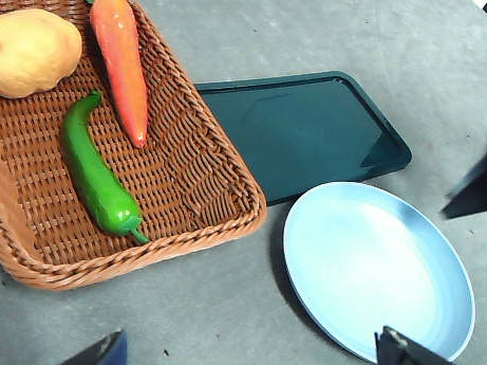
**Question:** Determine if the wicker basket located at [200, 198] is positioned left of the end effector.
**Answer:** Yes

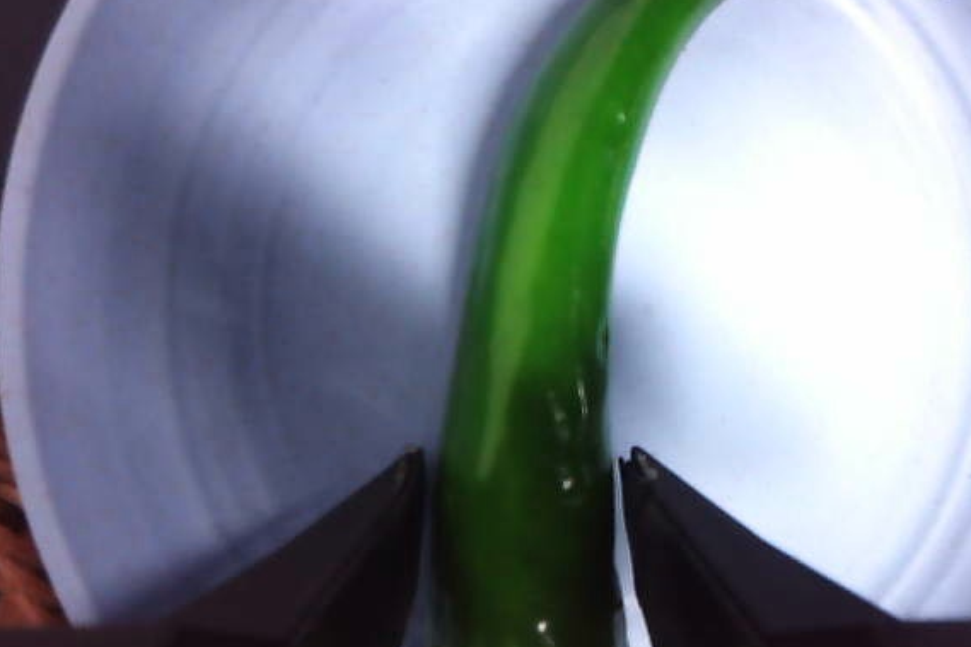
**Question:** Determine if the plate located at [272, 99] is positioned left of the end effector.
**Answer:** Yes

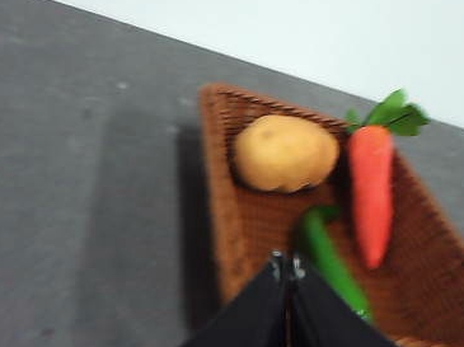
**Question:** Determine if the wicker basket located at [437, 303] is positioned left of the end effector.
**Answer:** No

